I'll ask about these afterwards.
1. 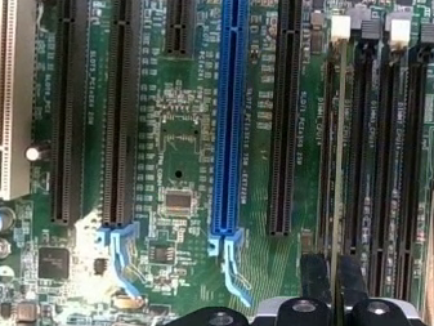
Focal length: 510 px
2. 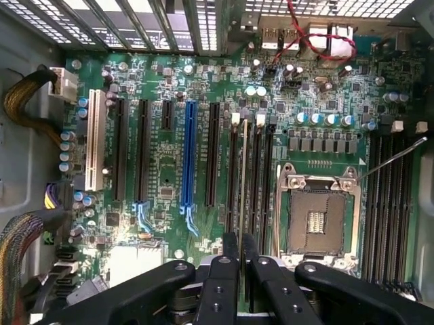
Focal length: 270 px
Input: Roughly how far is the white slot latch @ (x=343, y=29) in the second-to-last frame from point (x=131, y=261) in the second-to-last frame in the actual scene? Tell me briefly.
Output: 11.8 centimetres
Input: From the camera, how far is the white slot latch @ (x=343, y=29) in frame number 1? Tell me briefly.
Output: Approximately 16.6 centimetres.
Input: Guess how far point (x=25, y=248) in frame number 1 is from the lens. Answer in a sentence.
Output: It's roughly 20.9 centimetres from the lens.
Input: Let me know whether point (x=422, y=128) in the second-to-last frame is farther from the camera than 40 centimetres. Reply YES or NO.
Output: NO
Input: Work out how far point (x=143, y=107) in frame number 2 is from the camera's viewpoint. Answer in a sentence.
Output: The camera is 22.5 centimetres from point (x=143, y=107) in frame number 2.
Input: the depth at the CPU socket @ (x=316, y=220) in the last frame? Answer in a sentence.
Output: It's roughly 23.7 centimetres from the lens.
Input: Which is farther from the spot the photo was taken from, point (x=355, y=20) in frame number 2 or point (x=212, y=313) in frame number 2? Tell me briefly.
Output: Point (x=355, y=20) in frame number 2, I'd say.
